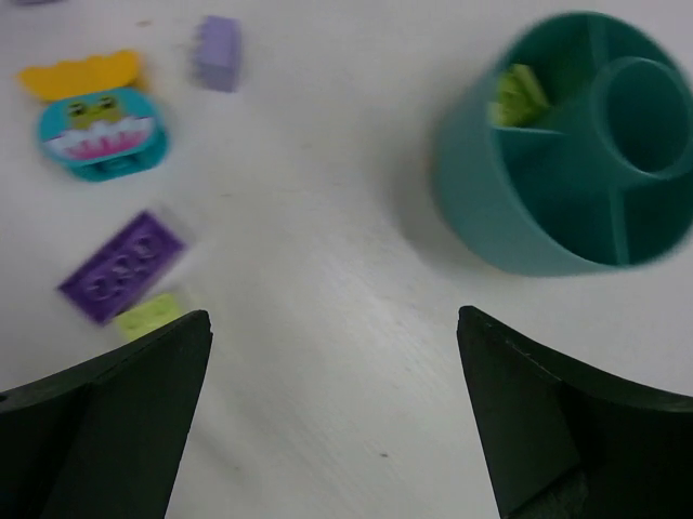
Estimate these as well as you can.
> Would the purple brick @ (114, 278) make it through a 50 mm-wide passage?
Yes
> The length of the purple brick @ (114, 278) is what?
It's about 61 mm long.
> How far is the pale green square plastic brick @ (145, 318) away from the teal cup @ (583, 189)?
approx 252 mm
